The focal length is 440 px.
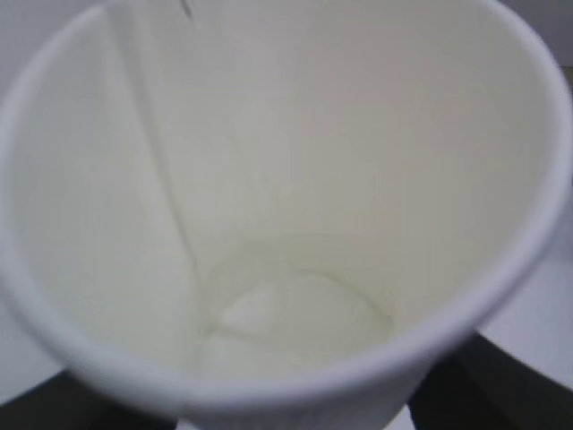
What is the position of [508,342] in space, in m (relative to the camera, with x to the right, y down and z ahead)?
(0.137, 0.088, 0.274)

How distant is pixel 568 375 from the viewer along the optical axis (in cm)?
25.6

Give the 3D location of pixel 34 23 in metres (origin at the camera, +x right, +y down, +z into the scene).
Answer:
(-0.288, -0.202, 0.507)

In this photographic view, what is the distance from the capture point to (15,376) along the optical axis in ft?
0.970

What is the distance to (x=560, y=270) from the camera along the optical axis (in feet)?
1.007

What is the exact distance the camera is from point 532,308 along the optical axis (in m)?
0.289

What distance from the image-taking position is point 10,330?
0.320 m

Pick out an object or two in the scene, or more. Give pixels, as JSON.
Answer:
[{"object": "cup", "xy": [376, 135]}]

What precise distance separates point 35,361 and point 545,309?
339 mm

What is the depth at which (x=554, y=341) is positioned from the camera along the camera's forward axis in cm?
27.1

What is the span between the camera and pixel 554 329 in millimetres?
277

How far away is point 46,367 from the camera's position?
0.296 meters
